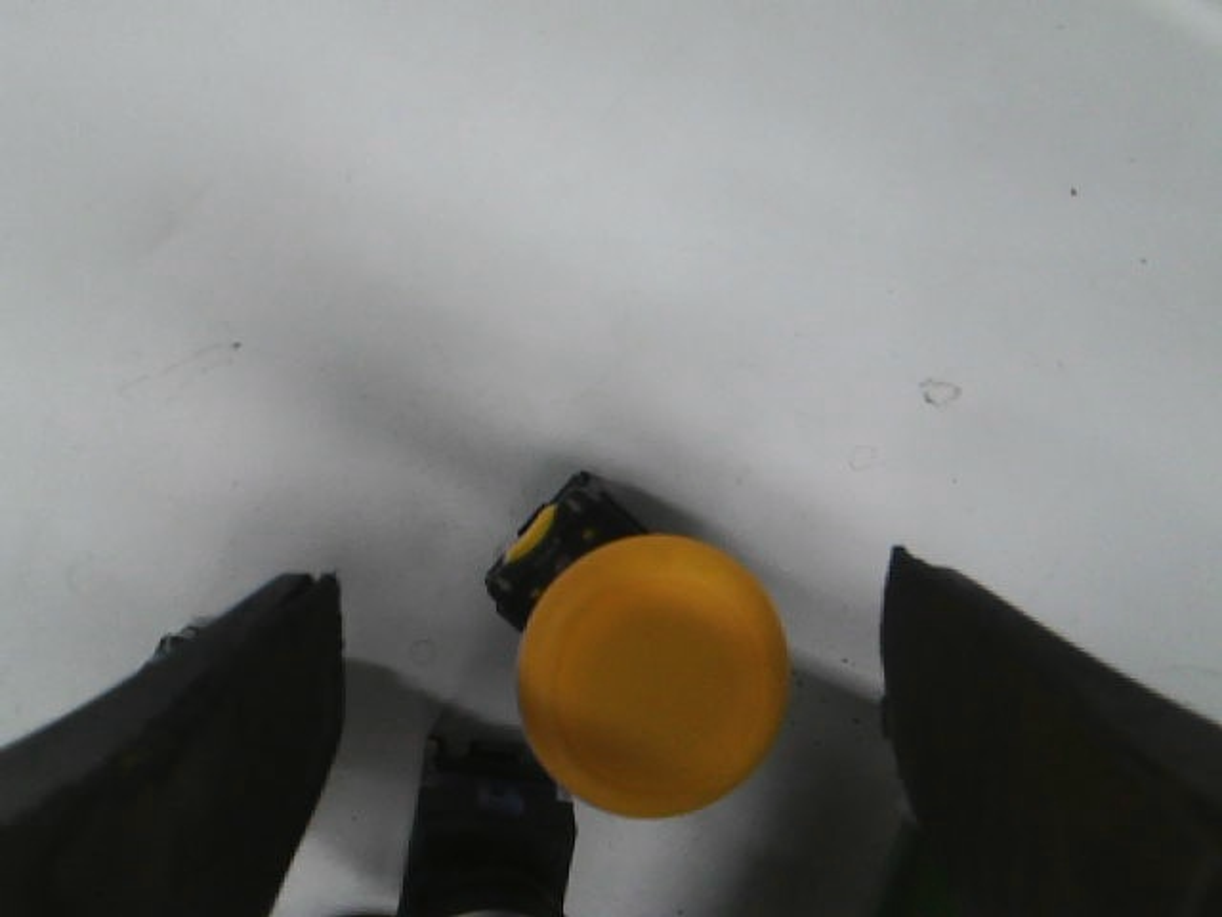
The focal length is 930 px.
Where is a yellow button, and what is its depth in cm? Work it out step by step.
Location: (653, 675)
Opposite edges: (654, 533), (654, 818)
Size in pixels = 818 - 533 = 285 px
True size ≈ 3.9 cm
Depth = focal length · true size / size in pixels = 930 · 3.9 / 285 = 12.7 cm
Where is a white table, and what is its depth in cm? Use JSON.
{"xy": [629, 230], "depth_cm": 20.4}
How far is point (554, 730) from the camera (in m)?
0.128
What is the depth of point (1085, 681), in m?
0.082
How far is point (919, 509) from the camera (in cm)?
21.6
